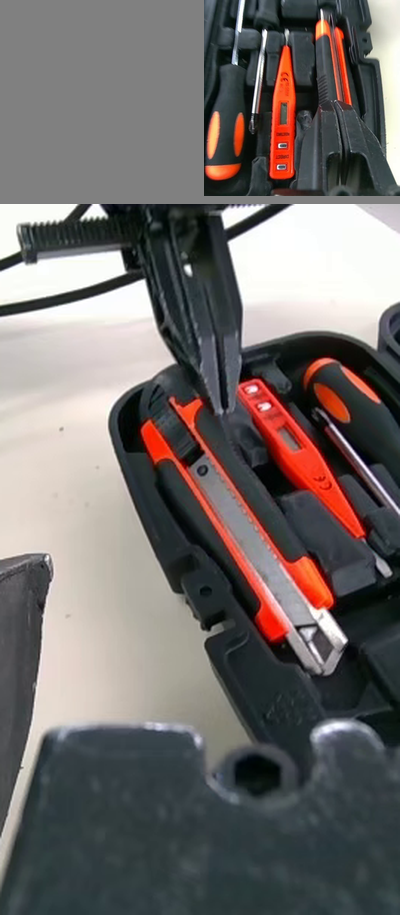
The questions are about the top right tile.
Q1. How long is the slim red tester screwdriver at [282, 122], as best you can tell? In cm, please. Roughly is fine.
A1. 12 cm

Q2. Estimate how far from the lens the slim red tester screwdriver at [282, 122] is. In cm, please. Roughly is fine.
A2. 12 cm

